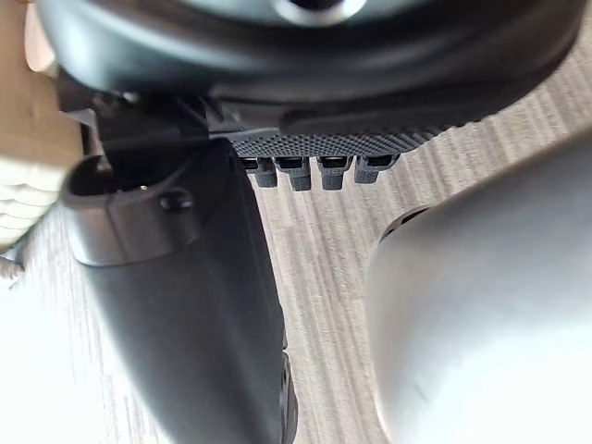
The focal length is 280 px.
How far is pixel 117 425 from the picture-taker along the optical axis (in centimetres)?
115.4

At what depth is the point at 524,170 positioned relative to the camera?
0.197 feet

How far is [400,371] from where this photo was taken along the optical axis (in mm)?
69

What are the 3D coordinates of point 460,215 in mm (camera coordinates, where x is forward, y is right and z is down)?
(64, 36, -2)

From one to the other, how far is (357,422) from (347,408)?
0.034 meters

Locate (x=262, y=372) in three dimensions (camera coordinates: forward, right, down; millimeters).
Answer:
(62, -9, 33)

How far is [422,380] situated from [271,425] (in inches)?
1.43

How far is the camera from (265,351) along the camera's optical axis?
0.207 feet

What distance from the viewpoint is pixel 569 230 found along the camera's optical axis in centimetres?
5.0

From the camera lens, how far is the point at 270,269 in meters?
0.076

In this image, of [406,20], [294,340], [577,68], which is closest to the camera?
[406,20]

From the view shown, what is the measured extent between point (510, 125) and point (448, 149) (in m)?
0.111

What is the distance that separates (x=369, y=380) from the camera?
0.633 m

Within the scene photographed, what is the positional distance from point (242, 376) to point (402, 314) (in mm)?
41

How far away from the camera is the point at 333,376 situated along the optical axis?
0.679m

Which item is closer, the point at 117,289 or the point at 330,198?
the point at 117,289

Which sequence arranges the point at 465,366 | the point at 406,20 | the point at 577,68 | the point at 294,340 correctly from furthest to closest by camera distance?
the point at 294,340 → the point at 577,68 → the point at 465,366 → the point at 406,20

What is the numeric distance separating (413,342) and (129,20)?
8.0cm

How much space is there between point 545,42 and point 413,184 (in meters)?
0.610

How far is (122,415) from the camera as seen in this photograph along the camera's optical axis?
1.140 m

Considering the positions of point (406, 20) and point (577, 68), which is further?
point (577, 68)

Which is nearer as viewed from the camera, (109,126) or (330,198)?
(109,126)

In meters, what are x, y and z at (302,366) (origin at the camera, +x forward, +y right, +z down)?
(0.726, -0.001, 0.367)
